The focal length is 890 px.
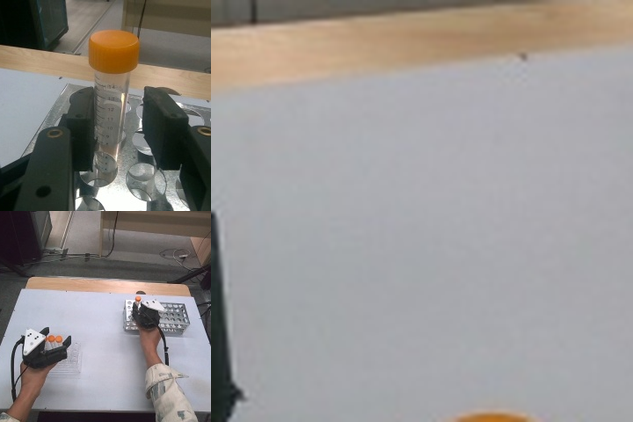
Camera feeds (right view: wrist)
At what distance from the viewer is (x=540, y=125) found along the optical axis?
1.345 feet

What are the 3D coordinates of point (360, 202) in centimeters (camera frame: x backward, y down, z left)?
(-35.3, -0.3, 2.3)

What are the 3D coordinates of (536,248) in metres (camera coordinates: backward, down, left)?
(-0.338, 0.014, -0.044)

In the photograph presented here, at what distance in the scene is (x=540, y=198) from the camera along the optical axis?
364 mm

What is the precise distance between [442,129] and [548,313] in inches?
4.84

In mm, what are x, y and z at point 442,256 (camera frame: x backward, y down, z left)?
(-330, 17, -8)

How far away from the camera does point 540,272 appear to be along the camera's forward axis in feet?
1.071

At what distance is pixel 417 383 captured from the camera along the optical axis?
0.280 metres

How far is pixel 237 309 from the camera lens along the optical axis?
0.989 feet

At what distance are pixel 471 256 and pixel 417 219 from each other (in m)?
0.029

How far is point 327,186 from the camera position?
0.362m

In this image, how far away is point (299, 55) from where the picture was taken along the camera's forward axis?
491 mm

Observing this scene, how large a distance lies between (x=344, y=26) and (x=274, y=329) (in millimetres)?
270

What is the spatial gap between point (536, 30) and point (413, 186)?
8.30 inches

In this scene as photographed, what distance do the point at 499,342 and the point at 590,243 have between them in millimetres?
67

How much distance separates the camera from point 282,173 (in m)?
0.367

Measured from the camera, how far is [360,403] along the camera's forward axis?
0.891 feet

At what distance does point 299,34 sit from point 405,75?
0.323 feet
